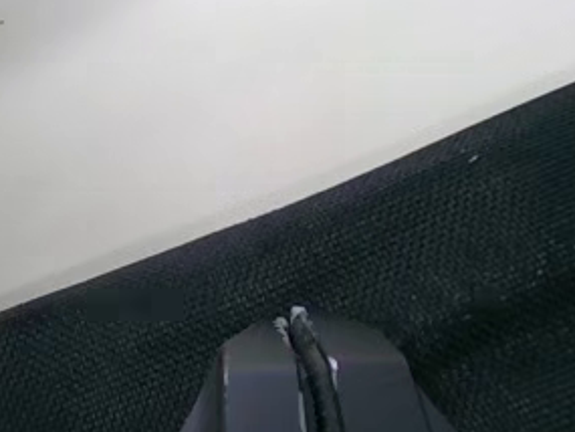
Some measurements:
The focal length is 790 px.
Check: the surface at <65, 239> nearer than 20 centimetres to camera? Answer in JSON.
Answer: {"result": true}
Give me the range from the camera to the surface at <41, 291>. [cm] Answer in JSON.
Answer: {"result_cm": 12.2}
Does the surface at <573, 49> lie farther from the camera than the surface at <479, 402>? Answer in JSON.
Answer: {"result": true}
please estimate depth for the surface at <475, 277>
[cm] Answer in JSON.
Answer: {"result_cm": 11.0}
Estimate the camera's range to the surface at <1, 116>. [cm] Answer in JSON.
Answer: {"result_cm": 15.0}
